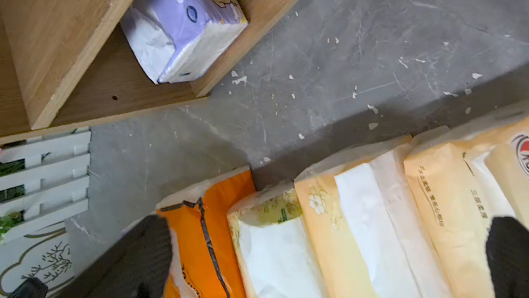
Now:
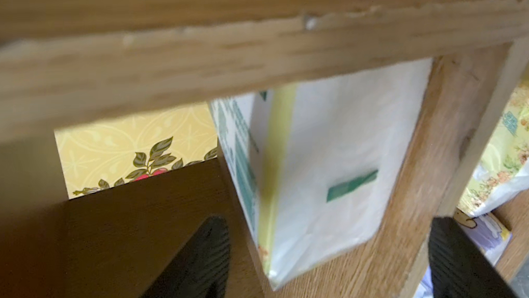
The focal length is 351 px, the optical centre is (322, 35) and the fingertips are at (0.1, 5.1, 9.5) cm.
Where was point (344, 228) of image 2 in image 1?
out of view
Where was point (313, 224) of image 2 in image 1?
out of view
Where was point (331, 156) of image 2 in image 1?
out of view
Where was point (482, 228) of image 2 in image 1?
[227, 8]
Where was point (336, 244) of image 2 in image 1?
out of view
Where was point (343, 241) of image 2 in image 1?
out of view
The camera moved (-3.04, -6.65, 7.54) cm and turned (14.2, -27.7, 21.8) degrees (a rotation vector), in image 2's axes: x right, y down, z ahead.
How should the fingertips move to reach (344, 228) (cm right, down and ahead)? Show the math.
Match in image 1: out of view, so can't triangulate
Depth by eye ≈ 12.6 cm
Right of the camera ≈ 0.8 cm
Down from the camera ≈ 6.5 cm
Offset = (right, down, depth) - fingertips = (0.8, 6.5, 12.6) - (0.1, 5.1, 9.5) = (0.7, 1.4, 3.1) cm
Between the fingers? no
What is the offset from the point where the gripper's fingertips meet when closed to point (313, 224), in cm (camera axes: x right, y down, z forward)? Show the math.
Match in image 1: out of view, so can't triangulate
Depth by eye ≈ 11.5 cm
Right of the camera ≈ -0.3 cm
Down from the camera ≈ 5.8 cm
Offset = (right, down, depth) - fingertips = (-0.3, 5.8, 11.5) - (0.1, 5.1, 9.5) = (-0.4, 0.7, 2.0) cm
Between the fingers? maybe
